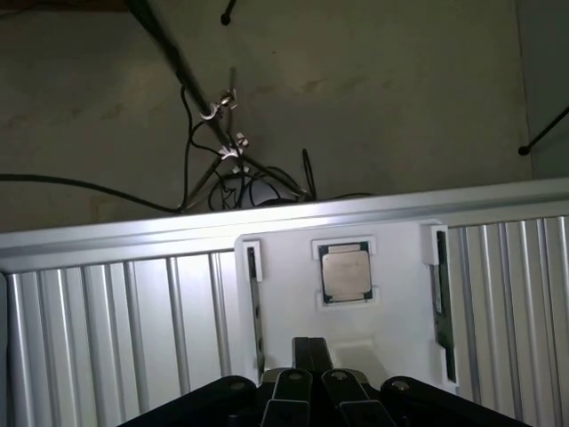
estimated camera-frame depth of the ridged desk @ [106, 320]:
32.2 centimetres
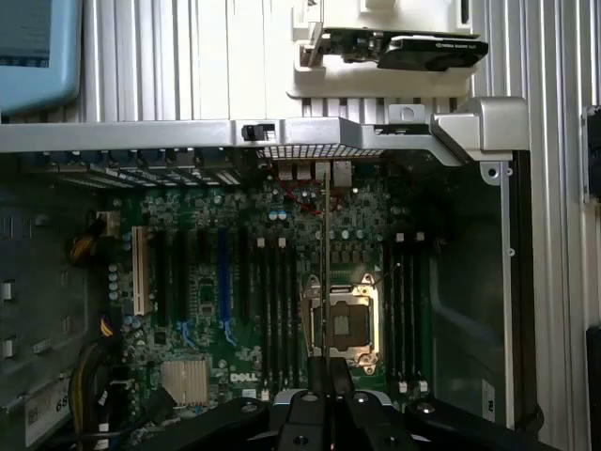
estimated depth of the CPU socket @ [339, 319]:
37.5 centimetres
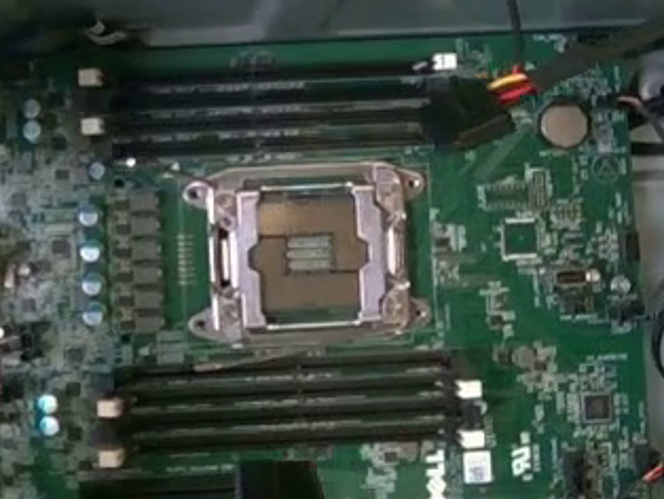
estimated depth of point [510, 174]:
37.4 centimetres
